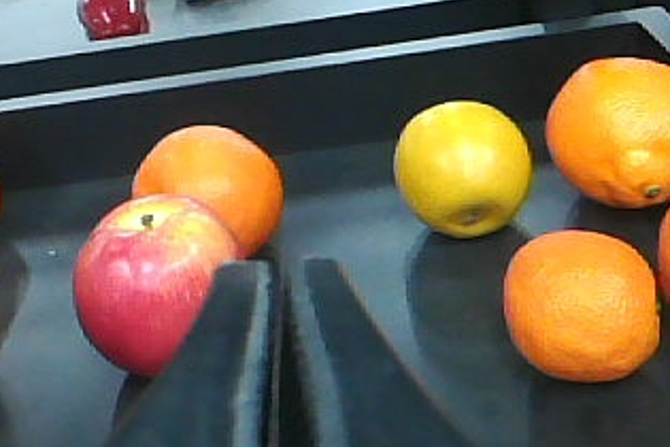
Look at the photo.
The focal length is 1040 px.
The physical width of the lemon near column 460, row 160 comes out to 8 cm.
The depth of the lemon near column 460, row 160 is 63 cm.
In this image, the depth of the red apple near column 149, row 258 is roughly 55 cm.
